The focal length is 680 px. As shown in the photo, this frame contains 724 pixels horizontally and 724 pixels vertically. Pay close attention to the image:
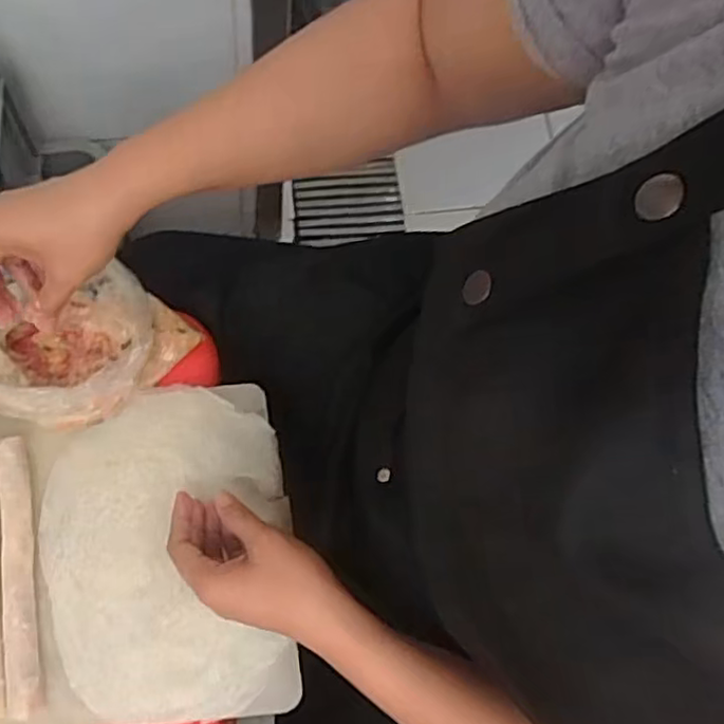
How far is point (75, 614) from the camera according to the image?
493 mm

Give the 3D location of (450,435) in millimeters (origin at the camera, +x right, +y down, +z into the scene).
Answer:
(36, 36, 327)

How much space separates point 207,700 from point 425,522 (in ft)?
0.812

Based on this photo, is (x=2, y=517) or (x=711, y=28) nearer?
(x=711, y=28)

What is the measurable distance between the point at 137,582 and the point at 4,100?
630 mm

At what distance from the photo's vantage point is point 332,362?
0.593 metres

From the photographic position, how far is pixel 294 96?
17.45 inches

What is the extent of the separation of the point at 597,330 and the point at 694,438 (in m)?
0.047

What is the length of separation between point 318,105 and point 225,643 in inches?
15.18

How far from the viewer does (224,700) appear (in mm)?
480

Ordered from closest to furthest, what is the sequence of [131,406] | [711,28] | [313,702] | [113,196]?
[711,28] → [113,196] → [313,702] → [131,406]

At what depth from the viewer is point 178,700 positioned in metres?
0.473

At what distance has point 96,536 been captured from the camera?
51.6 cm

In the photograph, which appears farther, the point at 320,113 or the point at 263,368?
the point at 263,368

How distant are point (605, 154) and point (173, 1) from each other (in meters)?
0.741

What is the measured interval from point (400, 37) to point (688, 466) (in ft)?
1.006

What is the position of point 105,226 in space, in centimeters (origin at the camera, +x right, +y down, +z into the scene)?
(-17.6, -9.0, 44.2)

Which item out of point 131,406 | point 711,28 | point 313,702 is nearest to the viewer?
point 711,28

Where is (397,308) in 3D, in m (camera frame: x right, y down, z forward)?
(0.022, -0.043, 0.614)

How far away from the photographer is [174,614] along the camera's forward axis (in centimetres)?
50.3

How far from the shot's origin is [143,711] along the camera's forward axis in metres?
0.468

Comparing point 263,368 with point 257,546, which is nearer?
point 257,546

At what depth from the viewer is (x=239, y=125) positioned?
0.442 m
